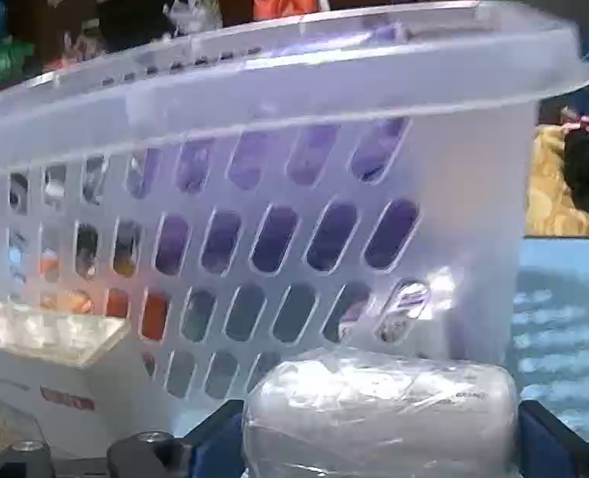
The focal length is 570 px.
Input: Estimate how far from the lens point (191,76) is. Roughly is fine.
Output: roughly 14 centimetres
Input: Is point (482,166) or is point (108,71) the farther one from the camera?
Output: point (108,71)
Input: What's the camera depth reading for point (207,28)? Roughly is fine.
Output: roughly 266 centimetres
